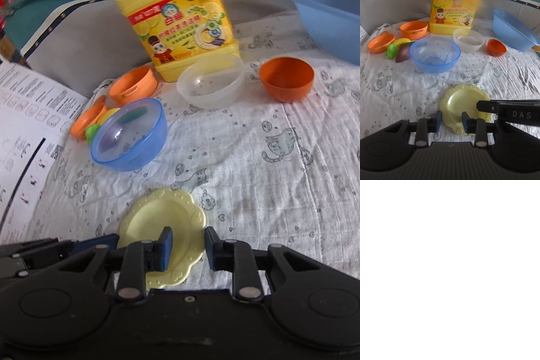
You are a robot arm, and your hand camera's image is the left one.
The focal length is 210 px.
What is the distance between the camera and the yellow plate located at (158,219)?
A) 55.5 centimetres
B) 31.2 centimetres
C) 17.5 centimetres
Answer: C) 17.5 centimetres
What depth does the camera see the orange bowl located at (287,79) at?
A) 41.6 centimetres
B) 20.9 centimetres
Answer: B) 20.9 centimetres
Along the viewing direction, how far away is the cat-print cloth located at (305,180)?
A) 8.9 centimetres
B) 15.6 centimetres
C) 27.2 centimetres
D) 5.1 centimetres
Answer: B) 15.6 centimetres
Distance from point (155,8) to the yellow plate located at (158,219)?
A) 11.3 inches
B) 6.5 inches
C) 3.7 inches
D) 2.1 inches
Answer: A) 11.3 inches
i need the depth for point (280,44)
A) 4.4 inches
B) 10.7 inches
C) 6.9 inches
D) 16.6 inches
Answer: B) 10.7 inches
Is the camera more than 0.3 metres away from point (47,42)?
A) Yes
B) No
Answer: A) Yes
